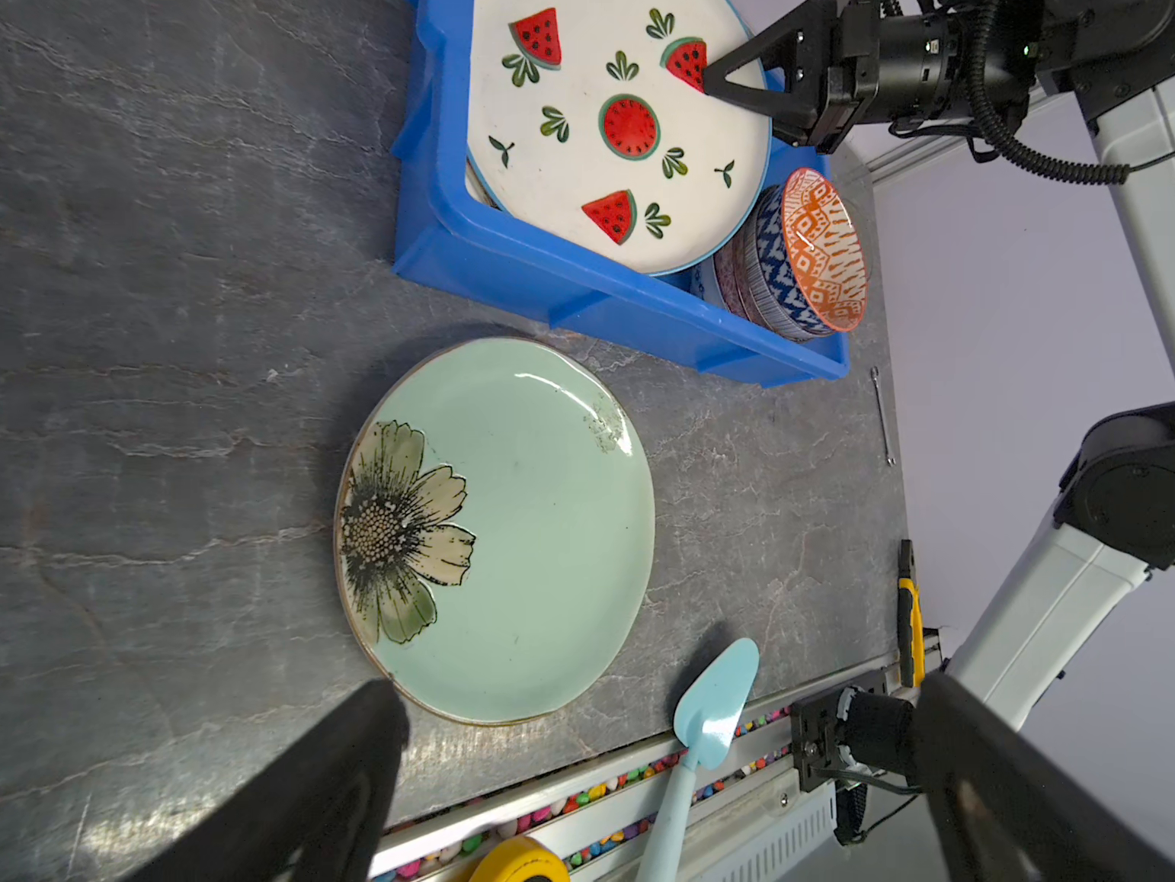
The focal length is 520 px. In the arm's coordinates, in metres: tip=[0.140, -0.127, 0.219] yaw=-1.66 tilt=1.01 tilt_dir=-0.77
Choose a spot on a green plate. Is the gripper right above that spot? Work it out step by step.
Green plate: pixel (494, 517)
Going straight down, the gripper lands at: (314, 624)
Offset right in the image ≈ 0.081 m
Offset up in the image ≈ 0.048 m
Image right, in the arm's axes = (cos(yaw), sin(yaw)) = (cos(-1.66), sin(-1.66)) = (-0.089, -0.996)
Image up, in the arm's axes = (-sin(yaw), cos(yaw)) = (0.996, -0.089)
Move = offset right × image right + offset up × image up = 0.081 × (-0.089, -0.996) + 0.048 × (0.996, -0.089) = (0.041, -0.085) m
New position = tip + move = (0.140, -0.127) + (0.041, -0.085) = (0.181, -0.212) m
Distance to move = √(0.041² + (-0.085)²) = 0.094 m
Lined up (within 0.02 m)? 0.094 ≥ 0.02, so no
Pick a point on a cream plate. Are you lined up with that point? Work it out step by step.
Cream plate: pixel (610, 155)
Going straight down, the gripper lands at: (314, 624)
Offset right in the image ≈ 0.111 m
Offset up in the image ≈ 0.259 m
Image right, in the arm's axes = (cos(yaw), sin(yaw)) = (cos(-1.66), sin(-1.66)) = (-0.089, -0.996)
Image up, in the arm's axes = (-sin(yaw), cos(yaw)) = (0.996, -0.089)
Move = offset right × image right + offset up × image up = 0.111 × (-0.089, -0.996) + 0.259 × (0.996, -0.089) = (0.248, -0.134) m
New position = tip + move = (0.140, -0.127) + (0.248, -0.134) = (0.388, -0.261) m
Distance to move = √(0.248² + (-0.134)²) = 0.282 m
Lined up (within 0.02 m)? 0.282 ≥ 0.02, so no
